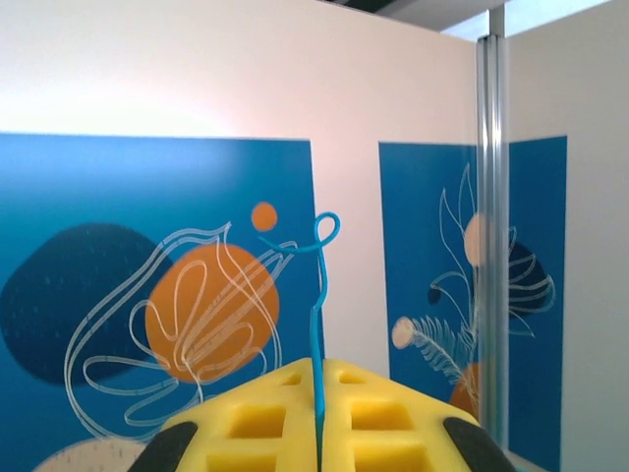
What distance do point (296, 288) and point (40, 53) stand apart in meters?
0.364

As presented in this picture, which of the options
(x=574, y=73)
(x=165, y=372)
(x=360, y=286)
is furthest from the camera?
(x=574, y=73)

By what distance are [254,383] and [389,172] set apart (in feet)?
1.811

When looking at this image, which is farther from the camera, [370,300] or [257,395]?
[370,300]

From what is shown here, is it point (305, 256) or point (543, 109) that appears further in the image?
point (543, 109)

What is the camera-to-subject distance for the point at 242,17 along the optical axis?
0.451 meters

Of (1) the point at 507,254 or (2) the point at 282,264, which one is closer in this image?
(2) the point at 282,264

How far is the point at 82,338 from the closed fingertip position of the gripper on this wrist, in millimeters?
368

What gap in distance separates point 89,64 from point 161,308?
0.252 meters

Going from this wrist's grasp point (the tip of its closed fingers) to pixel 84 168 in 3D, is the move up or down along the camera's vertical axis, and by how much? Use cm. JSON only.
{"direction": "up", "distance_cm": 9.9}

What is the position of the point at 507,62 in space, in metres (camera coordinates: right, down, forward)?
(0.351, -0.315, 0.697)

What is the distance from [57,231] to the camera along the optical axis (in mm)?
359

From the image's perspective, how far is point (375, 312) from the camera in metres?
0.600

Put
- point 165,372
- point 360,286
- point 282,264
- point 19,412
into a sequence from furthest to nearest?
point 360,286
point 282,264
point 165,372
point 19,412

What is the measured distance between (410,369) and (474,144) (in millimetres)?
427

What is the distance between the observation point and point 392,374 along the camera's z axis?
62.8cm

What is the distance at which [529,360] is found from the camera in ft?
2.390

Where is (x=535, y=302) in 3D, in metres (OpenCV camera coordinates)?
(0.407, 0.124, 0.709)

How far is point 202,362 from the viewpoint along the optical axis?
0.445 metres

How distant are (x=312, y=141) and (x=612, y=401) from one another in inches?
25.20

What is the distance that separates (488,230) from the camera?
738mm

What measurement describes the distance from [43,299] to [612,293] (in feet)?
2.524

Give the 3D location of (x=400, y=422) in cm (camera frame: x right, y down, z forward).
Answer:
(1.6, 3.4, 7.1)

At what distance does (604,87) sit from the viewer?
1.928ft

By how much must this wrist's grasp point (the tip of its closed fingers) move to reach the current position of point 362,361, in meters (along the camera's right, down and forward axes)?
(0.070, 0.157, 0.495)

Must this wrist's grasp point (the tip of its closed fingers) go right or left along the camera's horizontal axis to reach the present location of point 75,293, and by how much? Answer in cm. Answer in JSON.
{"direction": "left", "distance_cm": 23.3}

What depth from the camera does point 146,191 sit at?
0.402 meters
